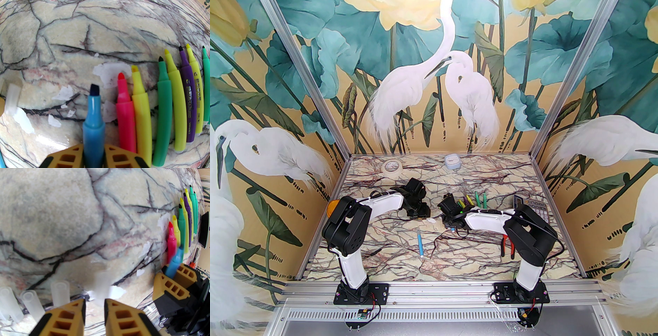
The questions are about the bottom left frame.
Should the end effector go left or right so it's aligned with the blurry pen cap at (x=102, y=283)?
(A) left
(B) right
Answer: B
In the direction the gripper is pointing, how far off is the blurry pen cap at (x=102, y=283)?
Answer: 0.6 in
